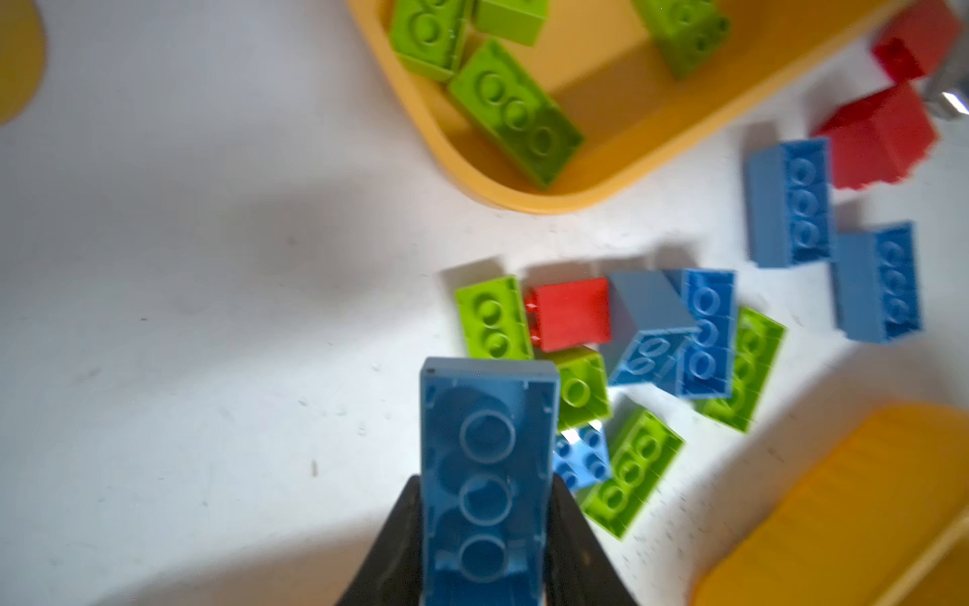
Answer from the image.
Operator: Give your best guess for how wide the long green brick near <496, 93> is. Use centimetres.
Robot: 3.4
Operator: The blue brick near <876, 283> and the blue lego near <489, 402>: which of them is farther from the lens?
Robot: blue brick
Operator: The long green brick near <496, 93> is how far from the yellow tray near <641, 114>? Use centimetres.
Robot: 8.4
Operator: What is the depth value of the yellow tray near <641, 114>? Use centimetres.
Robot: 18.6
